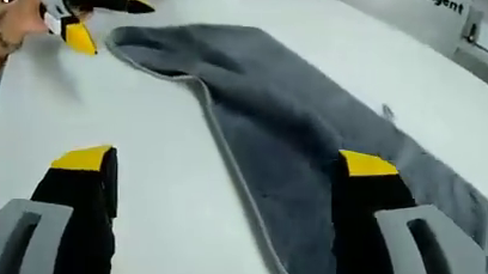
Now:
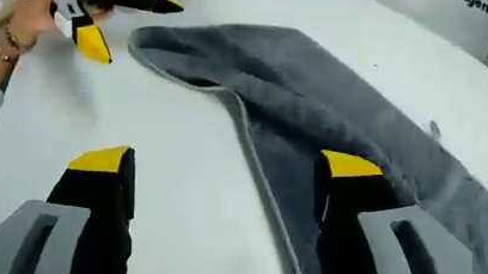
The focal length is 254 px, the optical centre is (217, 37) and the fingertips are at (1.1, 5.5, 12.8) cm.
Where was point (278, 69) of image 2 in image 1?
[240, 63]
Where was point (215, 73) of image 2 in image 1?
[185, 65]
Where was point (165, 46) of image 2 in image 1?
[140, 43]
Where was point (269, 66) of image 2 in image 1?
[233, 59]
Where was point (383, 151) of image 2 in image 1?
[338, 132]
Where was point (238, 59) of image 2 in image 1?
[204, 53]
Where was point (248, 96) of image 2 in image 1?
[213, 83]
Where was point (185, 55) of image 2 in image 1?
[159, 50]
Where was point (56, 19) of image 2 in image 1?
[46, 19]
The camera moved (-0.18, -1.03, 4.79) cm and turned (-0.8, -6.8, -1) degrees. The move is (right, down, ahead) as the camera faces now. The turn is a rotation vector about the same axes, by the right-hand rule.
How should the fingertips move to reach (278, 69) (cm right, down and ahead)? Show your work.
In image 1: (240, 63)
Lens distortion: small
With the camera's turn undone = (240, 63) rotated by (0.8, 6.8, 1) degrees = (270, 61)
Parallax in x = 270 − 278 = -8 px, too small to triangulate
Depth by eye ≈ 35.4 cm
Right of the camera ≈ 8.6 cm
Down from the camera ≈ 4.6 cm
From the fingertips = (right, down, depth) − fingertips = (8.6, 4.6, 35.4) − (1.1, 5.5, 12.8) = (7.5, -0.9, 22.6) cm
Would the fingertips close on that exact spot? no
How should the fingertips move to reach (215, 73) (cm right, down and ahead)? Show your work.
In image 1: (185, 65)
Lens distortion: small
With the camera's turn undone = (185, 65) rotated by (0.8, 6.8, 1) degrees = (215, 61)
Parallax in y = 61 − 73 = -12 px
Pixels from centre = 61 − 37 = 24 px
Depth = (focal length × move down − pixels from centre × move ahead) ÷ parallax = (254 × (-1.03) − 24 × 4.79) ÷ (-12) = (-261.62 − 114.96) ÷ (-12) = -376.58 ÷ (-12) = 31.4 cm
Right of the camera = (x − centre x) × depth ÷ focal length = (215 − 217) × 31.4 ÷ 254 = -0.2 cm
Down from the camera = (y − centre y) × depth ÷ focal length = (73 − 37) × 31.4 ÷ 254 = 4.5 cm
From the fingertips = (right, down, depth) − fingertips = (-0.2, 4.5, 31.4) − (1.1, 5.5, 12.8) = (-1.3, -1.0, 18.6) cm
Would the fingertips close on that exact spot? no
